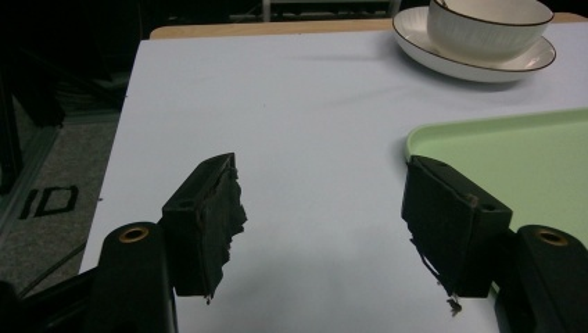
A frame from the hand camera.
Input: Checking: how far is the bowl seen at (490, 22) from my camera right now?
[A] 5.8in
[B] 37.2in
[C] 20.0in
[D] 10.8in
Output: [D]
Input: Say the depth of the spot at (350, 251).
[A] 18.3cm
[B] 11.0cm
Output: [A]
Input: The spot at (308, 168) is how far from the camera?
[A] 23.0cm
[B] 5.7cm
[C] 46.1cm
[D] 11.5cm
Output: [A]
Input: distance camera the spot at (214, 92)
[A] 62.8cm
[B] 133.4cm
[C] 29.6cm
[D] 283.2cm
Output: [C]
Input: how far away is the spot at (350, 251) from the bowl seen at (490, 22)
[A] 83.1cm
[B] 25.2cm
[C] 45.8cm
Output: [B]
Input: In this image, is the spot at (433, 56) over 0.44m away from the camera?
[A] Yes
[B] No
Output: [B]
